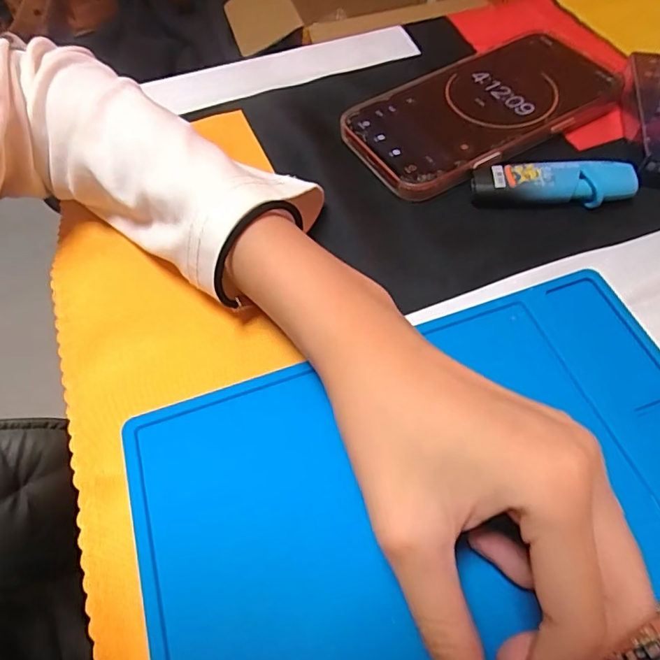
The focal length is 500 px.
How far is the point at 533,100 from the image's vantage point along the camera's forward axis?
0.972 feet

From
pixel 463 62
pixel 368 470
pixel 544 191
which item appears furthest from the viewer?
pixel 463 62

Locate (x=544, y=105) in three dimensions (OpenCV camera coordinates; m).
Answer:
(0.127, -0.133, 0.294)

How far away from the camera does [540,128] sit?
286 millimetres

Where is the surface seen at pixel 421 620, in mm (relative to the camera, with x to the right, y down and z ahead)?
(28, 87, 148)

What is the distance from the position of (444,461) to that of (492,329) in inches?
3.91

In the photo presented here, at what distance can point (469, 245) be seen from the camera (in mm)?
254

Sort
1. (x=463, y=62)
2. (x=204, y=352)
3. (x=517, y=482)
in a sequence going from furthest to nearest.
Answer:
(x=463, y=62), (x=204, y=352), (x=517, y=482)

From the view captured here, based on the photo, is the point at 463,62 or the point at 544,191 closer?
the point at 544,191

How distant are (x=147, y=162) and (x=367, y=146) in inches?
5.09

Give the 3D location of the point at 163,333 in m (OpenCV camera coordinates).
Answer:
(-0.080, 0.002, 0.237)

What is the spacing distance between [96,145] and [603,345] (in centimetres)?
24.6

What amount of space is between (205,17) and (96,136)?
0.839 meters

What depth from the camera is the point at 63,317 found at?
240 mm

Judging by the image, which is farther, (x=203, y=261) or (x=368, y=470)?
(x=203, y=261)

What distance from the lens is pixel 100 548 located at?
18.8cm

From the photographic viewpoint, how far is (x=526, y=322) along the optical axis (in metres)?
0.228

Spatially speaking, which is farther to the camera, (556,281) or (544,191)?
(544,191)

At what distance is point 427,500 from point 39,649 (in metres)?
0.348

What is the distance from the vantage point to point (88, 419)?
0.709ft

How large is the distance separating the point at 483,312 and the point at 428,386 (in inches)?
3.34

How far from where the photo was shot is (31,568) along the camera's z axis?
434 millimetres

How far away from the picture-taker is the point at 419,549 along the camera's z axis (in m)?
0.146
